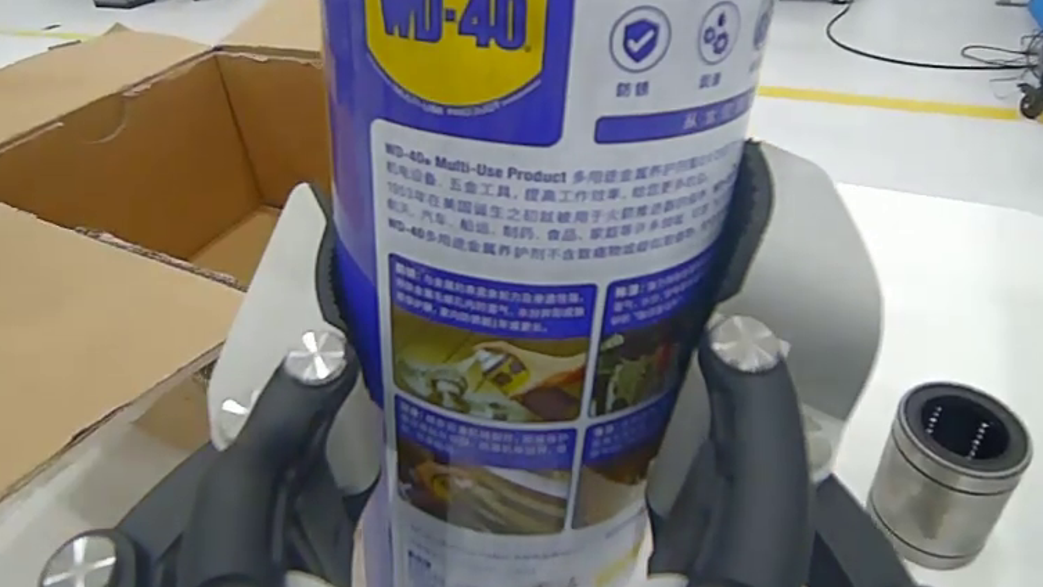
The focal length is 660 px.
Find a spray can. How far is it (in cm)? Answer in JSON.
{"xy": [539, 110], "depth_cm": 7.3}
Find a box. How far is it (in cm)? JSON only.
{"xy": [60, 197], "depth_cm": 44.7}
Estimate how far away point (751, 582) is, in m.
0.061
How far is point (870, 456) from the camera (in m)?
0.340
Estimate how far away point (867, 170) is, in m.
1.788
